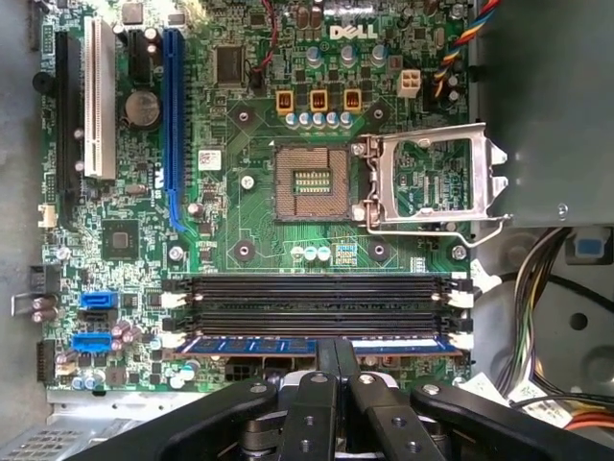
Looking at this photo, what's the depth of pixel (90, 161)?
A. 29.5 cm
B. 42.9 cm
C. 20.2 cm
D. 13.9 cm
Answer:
C. 20.2 cm
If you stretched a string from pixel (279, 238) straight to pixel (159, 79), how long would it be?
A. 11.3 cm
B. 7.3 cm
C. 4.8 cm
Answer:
A. 11.3 cm
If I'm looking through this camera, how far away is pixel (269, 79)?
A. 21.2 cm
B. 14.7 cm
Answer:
A. 21.2 cm
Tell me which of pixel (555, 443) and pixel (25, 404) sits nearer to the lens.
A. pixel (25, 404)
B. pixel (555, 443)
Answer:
B. pixel (555, 443)
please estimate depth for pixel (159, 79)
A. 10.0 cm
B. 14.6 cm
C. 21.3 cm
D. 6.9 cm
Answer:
C. 21.3 cm
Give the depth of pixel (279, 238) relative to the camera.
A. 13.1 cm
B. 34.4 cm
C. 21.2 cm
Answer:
C. 21.2 cm
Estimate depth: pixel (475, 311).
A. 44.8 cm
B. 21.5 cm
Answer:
B. 21.5 cm
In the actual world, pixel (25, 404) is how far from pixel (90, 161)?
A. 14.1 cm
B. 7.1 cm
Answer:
A. 14.1 cm
